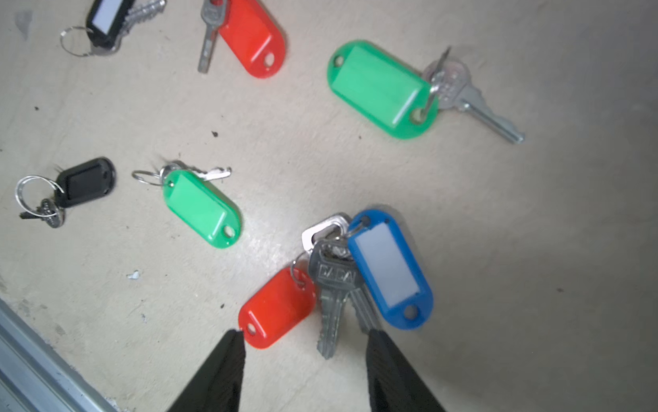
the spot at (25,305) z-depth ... 170 millimeters
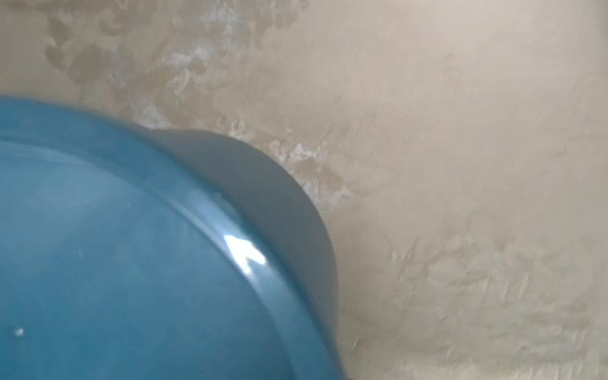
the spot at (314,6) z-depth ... 187 millimeters
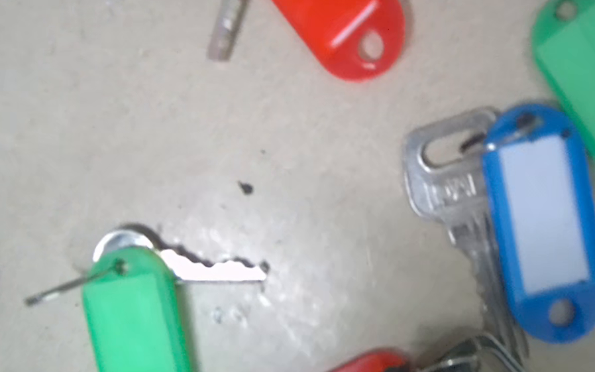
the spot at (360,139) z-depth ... 103 millimeters
